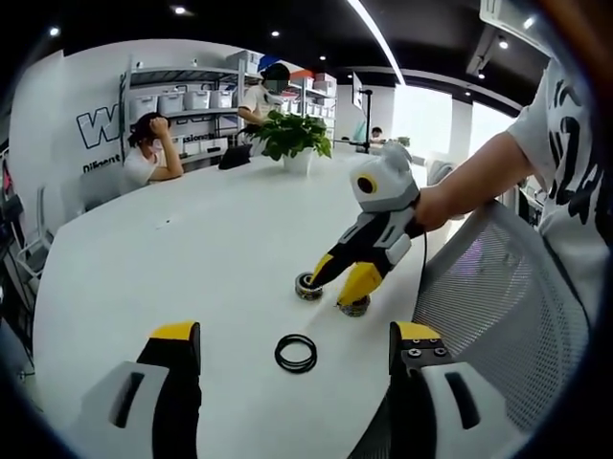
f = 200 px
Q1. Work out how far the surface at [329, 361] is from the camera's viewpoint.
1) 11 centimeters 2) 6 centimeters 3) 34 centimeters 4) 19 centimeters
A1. 4)

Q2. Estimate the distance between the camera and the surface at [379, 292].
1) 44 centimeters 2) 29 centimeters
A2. 2)

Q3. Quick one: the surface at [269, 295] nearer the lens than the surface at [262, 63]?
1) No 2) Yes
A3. 2)

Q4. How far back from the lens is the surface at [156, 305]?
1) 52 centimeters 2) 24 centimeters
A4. 2)

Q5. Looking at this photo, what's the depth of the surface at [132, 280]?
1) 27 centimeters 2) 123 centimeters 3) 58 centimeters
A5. 1)

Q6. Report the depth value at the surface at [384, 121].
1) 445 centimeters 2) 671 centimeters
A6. 1)

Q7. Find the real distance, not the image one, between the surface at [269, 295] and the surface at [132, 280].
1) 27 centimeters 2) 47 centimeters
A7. 1)

